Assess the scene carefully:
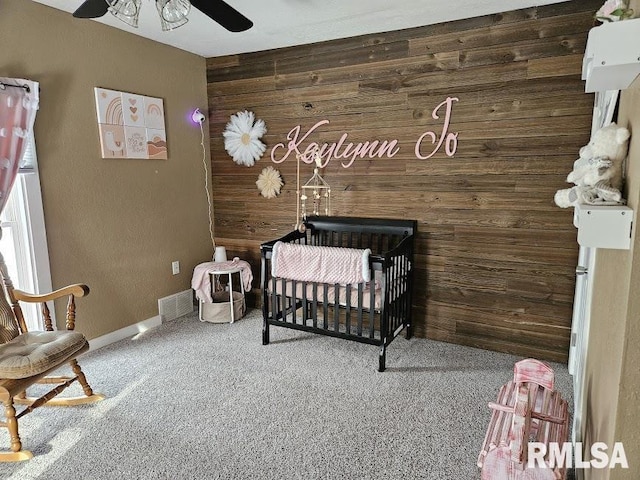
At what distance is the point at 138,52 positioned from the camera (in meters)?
3.15

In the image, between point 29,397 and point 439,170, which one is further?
point 439,170

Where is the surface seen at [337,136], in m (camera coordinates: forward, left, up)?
(3.28, -0.14, 0.80)

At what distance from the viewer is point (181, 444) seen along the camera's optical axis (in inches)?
77.1

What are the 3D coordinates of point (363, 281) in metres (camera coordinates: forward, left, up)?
(2.69, -0.28, -0.26)

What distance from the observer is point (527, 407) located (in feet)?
4.60

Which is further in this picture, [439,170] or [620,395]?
[439,170]

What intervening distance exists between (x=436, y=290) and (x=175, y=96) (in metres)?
2.60

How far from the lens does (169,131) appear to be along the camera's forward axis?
3.45m

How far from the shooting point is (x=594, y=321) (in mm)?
1524

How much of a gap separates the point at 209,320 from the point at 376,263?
1.61m

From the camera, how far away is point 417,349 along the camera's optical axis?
2965 millimetres

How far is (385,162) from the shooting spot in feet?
10.3

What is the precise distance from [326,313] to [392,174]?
3.69 feet

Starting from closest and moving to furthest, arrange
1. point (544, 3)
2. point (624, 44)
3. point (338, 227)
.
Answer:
point (624, 44) → point (544, 3) → point (338, 227)

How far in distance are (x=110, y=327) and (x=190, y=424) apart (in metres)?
1.37

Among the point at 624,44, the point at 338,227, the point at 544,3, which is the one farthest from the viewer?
the point at 338,227

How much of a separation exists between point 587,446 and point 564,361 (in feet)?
4.87

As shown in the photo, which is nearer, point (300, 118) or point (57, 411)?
point (57, 411)

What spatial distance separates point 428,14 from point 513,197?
1.29m

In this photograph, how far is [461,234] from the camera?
9.64ft

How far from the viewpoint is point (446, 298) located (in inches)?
121

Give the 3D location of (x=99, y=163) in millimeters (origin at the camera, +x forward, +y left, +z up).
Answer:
(2949, 1542, 535)
